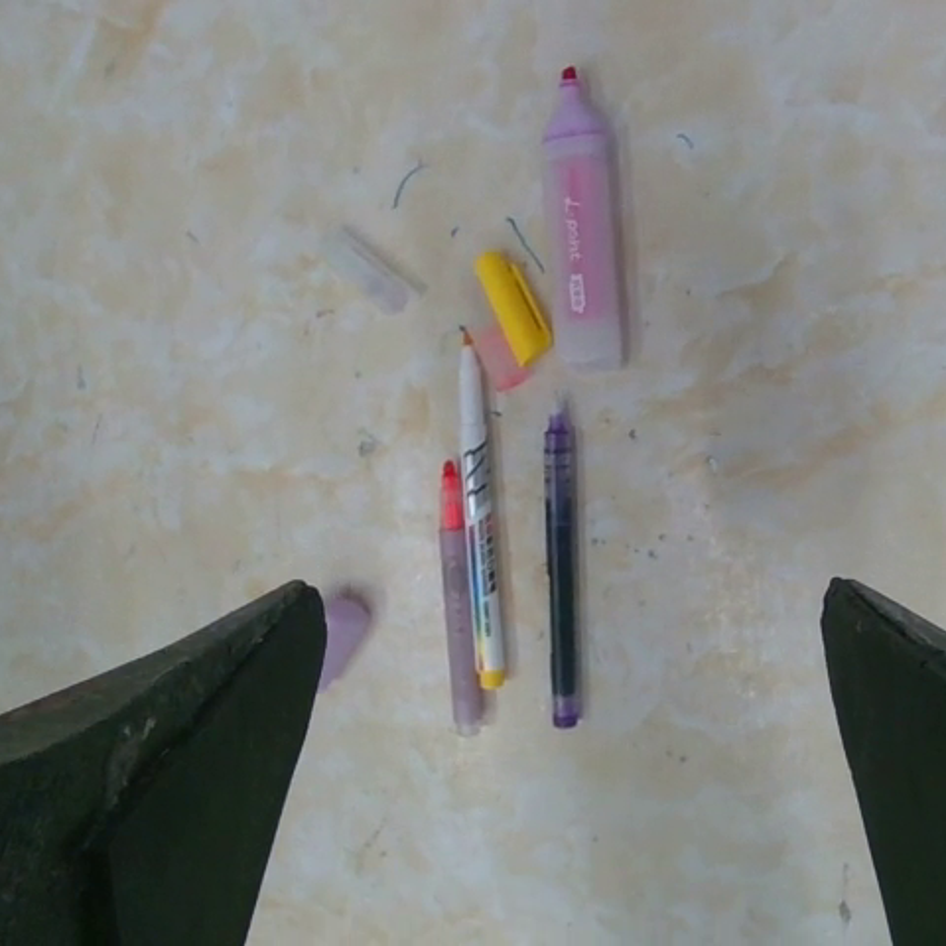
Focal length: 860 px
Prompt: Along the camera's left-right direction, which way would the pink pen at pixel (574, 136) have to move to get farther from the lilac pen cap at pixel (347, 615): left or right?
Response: right

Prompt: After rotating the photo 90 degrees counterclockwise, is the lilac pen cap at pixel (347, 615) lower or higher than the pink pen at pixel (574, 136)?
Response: lower

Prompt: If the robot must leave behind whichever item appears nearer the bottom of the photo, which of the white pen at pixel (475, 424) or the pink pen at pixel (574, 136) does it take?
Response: the pink pen

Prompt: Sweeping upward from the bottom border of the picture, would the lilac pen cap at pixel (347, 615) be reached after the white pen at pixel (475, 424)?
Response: no

